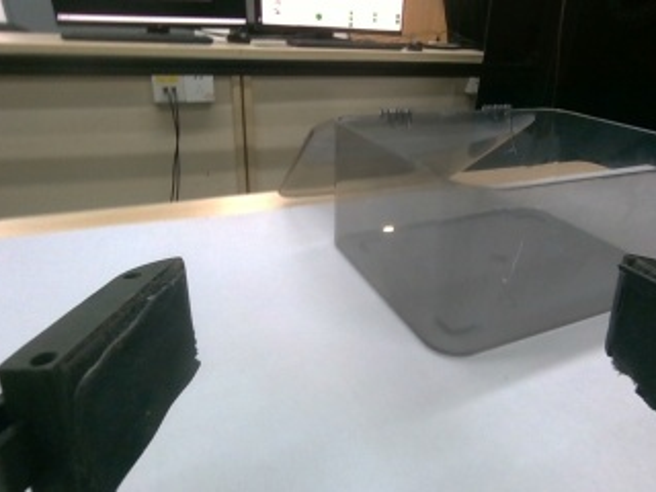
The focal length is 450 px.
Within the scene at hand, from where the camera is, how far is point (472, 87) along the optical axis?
1766 millimetres

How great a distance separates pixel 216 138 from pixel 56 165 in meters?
0.451

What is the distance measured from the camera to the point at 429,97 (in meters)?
1.707

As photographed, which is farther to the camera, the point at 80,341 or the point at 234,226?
the point at 234,226

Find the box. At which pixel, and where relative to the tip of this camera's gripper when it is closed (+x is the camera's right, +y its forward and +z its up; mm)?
(523, 247), offset (85, 111, 7)

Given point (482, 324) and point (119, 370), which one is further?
point (482, 324)

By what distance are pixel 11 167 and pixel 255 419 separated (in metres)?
1.378

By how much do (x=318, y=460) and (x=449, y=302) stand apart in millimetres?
100

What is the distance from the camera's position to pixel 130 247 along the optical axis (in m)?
0.344

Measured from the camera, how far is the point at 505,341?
0.252 meters

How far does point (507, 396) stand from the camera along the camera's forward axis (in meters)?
0.215

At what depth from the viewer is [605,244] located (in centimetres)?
24.8

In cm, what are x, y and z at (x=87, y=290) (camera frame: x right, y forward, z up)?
(-15.2, 29.2, -2.8)

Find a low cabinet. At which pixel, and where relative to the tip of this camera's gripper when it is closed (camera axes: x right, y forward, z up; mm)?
[74,144], offset (-729, 1184, 294)

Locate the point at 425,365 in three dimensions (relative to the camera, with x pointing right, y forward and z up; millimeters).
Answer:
(52, 234, -64)

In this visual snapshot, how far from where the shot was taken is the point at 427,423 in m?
0.201

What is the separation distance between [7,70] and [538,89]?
4.580 feet

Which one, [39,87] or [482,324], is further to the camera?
[39,87]

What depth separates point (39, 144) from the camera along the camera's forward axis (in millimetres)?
1265
